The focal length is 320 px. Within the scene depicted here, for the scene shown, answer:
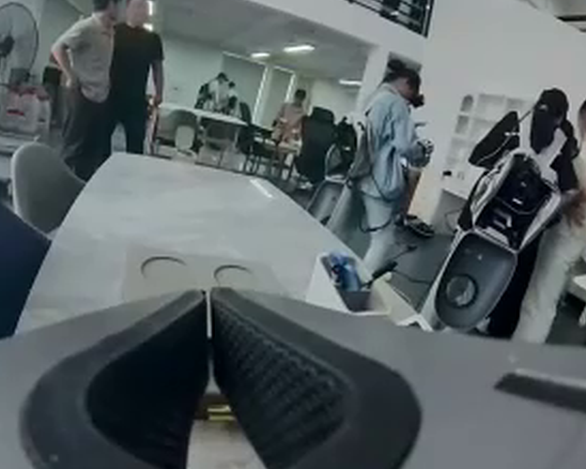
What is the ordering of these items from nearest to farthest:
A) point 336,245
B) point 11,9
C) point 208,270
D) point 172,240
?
point 208,270 → point 172,240 → point 336,245 → point 11,9

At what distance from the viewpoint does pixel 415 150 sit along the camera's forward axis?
180.2 centimetres

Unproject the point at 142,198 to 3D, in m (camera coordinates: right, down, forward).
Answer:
(-0.393, -0.081, 0.795)

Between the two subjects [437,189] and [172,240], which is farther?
[437,189]

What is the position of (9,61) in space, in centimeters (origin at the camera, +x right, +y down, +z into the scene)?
(-248.4, -139.2, 184.0)

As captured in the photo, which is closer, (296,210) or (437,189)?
(296,210)

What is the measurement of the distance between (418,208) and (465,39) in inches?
98.61

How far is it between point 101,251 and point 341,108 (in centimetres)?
803.7

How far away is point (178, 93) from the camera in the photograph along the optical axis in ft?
22.575

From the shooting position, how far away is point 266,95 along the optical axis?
22.669ft

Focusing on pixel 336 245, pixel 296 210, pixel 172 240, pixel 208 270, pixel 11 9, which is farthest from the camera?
pixel 11 9

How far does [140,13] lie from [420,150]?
7.561ft

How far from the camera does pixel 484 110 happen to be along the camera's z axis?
383.7cm

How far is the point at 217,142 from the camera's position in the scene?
3.983m

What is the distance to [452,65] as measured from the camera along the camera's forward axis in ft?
13.986

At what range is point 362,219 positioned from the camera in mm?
2046

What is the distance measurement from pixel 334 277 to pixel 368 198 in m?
1.476

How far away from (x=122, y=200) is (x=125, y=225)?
14.0 centimetres

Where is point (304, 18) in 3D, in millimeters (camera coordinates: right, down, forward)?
(298, -2833, 3746)

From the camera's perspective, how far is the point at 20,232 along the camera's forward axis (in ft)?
1.335

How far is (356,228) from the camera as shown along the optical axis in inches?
81.78

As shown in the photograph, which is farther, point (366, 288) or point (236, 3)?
point (236, 3)

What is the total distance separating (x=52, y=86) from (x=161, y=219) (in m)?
4.717
